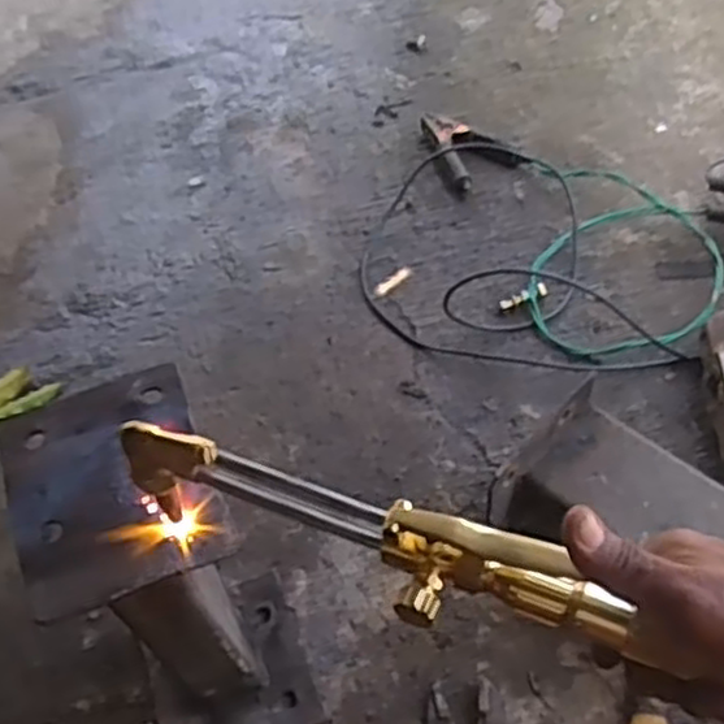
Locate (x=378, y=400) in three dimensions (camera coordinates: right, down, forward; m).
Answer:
(0.017, 0.039, 0.896)

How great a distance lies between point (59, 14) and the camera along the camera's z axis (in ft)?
4.452

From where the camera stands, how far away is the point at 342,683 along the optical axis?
2.357 feet

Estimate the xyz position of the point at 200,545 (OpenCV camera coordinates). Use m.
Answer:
(-0.099, 0.113, 0.558)

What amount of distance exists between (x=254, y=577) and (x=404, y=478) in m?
0.166

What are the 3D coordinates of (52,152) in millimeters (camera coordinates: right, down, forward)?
(-383, -259, 1163)

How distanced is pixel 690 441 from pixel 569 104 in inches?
19.85

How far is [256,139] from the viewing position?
1.160 m

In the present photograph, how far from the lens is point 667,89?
1.135 meters

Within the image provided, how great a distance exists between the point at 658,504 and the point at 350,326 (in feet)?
1.297

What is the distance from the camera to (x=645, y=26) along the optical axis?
3.951 ft

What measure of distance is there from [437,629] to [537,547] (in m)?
0.361

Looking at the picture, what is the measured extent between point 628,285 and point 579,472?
30.9 centimetres

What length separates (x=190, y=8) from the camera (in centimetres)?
134.0

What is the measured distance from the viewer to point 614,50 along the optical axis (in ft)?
3.887

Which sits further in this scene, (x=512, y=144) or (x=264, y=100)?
(x=264, y=100)

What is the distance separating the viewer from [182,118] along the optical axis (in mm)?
1189

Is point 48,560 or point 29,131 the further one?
point 29,131

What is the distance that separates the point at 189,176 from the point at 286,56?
0.250 metres

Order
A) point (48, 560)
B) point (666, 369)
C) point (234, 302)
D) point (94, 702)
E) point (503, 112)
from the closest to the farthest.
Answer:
point (48, 560)
point (94, 702)
point (666, 369)
point (234, 302)
point (503, 112)

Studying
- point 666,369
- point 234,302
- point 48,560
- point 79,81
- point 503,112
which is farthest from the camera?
point 79,81

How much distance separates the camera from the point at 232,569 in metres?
0.798

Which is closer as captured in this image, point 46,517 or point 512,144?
point 46,517
